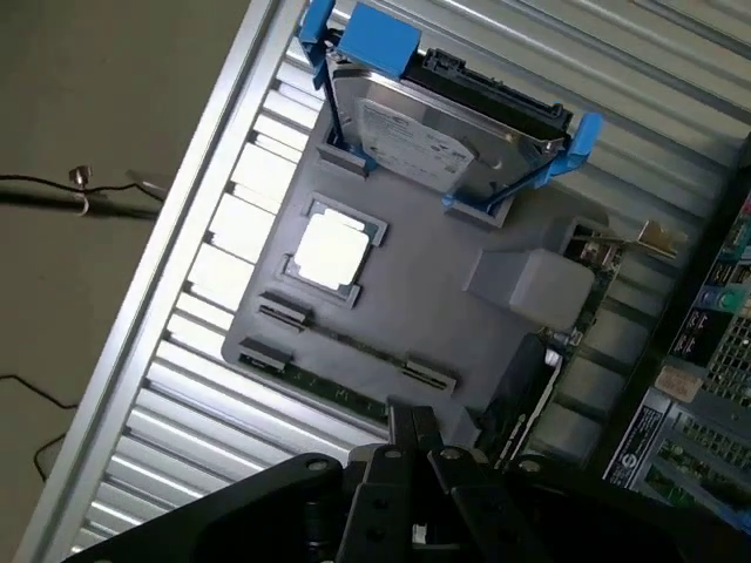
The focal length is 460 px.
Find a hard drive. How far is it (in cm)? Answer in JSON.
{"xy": [434, 134], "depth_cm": 20.6}
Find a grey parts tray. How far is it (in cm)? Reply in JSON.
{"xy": [469, 340], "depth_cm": 32.9}
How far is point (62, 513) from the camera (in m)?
0.35
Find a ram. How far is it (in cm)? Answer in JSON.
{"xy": [333, 394], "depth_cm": 32.0}
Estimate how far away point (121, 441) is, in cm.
34.6
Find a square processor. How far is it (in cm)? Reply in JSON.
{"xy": [331, 249], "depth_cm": 31.2}
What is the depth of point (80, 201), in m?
0.50
